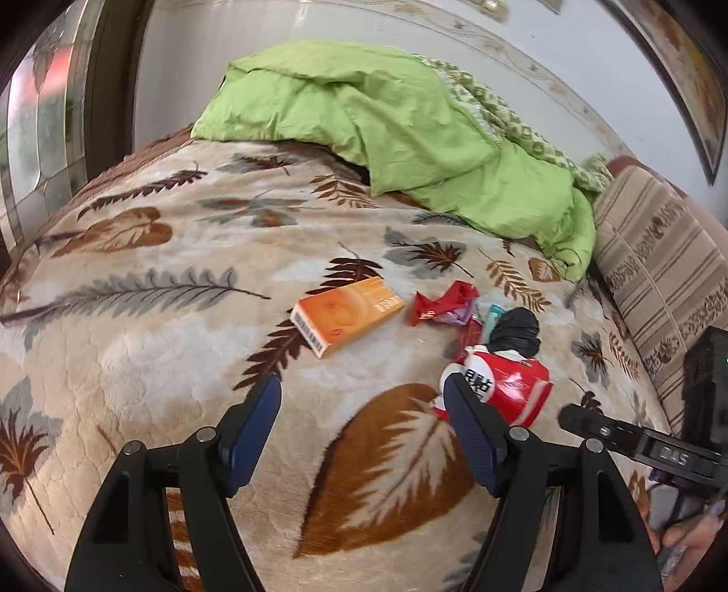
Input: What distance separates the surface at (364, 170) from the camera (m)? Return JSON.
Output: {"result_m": 0.563}
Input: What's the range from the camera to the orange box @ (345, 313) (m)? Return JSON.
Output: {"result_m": 0.235}
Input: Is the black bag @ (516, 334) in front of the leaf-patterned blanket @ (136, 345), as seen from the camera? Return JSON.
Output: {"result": false}
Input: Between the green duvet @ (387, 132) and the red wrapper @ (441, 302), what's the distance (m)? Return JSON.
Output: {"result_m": 0.361}
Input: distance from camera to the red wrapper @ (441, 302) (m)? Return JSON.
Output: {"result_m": 0.296}
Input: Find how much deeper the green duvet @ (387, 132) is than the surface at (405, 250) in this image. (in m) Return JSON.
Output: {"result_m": 0.067}
